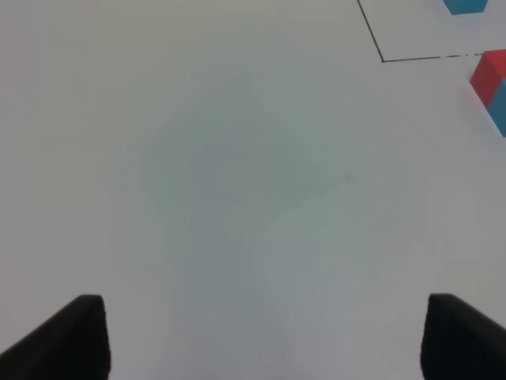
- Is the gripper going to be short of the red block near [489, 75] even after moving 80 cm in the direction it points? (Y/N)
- N
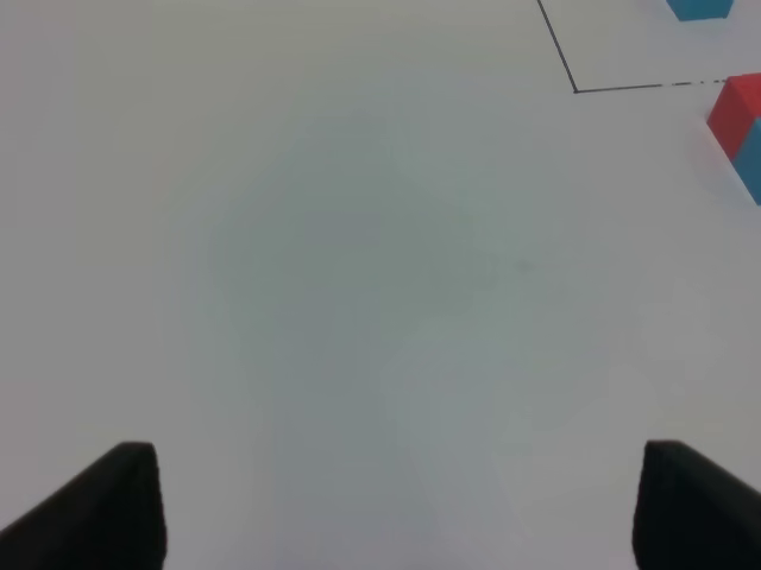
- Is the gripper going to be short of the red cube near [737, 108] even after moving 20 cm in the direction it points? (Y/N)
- Y
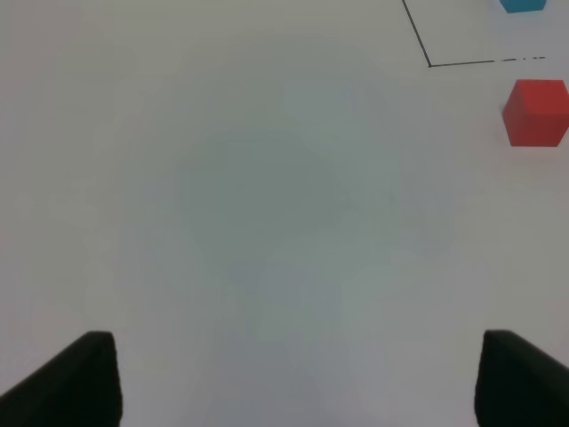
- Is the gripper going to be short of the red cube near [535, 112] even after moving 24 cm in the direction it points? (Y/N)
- Y
